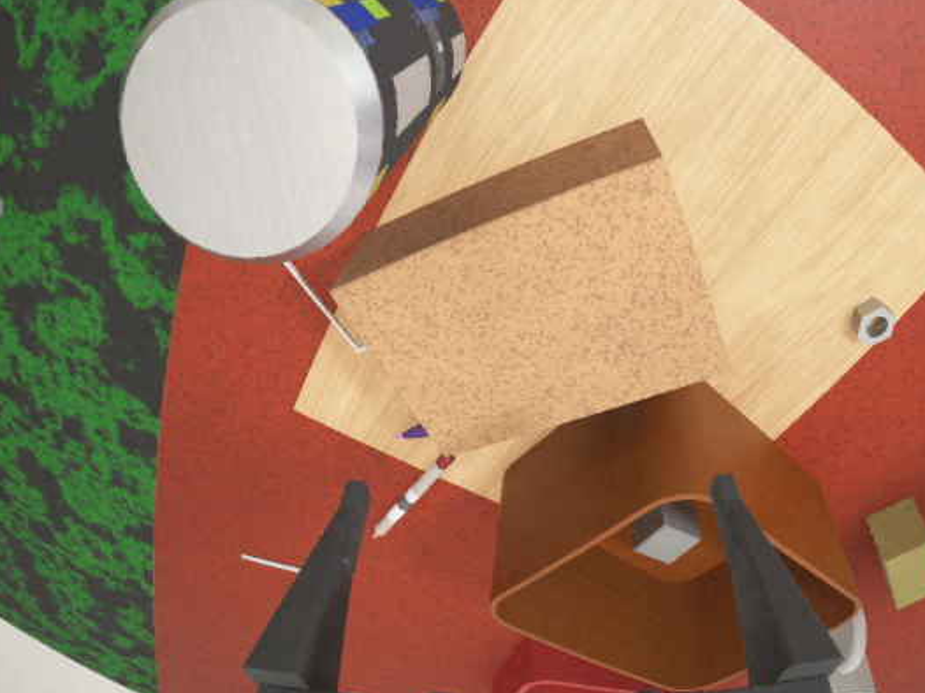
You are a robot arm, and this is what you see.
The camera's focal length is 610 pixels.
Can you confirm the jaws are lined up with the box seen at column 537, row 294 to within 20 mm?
yes
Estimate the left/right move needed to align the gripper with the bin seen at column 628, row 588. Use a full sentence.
The lateral offset of the bin seen at column 628, row 588 from the gripper fingertips is 59 mm right.
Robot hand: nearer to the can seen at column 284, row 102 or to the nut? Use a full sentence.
Comparing the can seen at column 284, row 102 with the nut, the fingertips are nearer to the can.
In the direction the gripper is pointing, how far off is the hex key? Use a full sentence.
The forward offset of the hex key from the gripper's fingertips along the gripper's axis is 133 mm.
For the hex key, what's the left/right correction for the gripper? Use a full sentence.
Taken left-right from the claw, the hex key is located 100 mm left.
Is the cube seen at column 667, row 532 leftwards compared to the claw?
no
